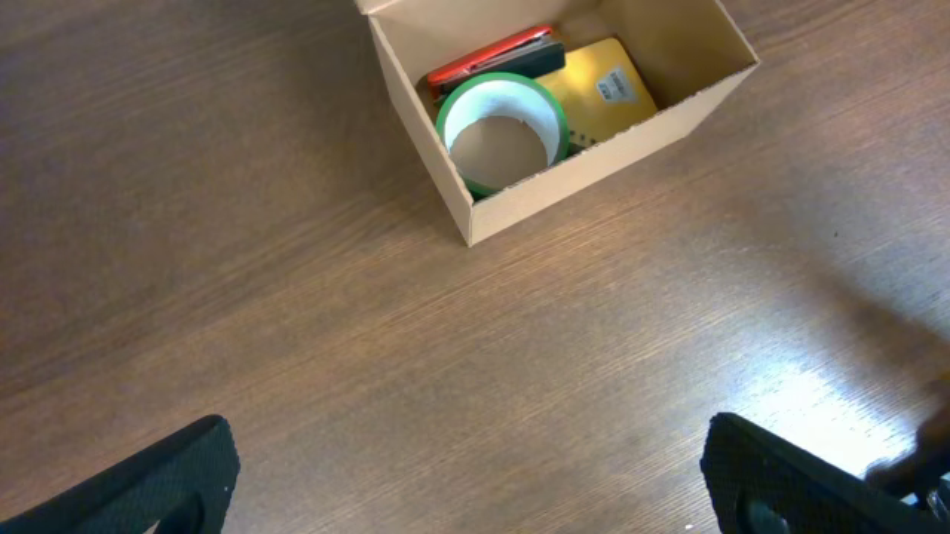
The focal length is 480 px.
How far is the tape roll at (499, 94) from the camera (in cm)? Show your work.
Real span: about 8.4 cm
Edge pixels: (443, 106), (566, 125)
Span in the image = sqrt((566 - 443)^2 + (125 - 106)^2) = 124 px
Distance from the camera = focal length * real span / span in the image = 480 * 8.4 / 124 = 32.5 cm
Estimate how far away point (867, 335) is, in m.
0.355
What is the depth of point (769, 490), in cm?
7.6
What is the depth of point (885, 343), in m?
0.354
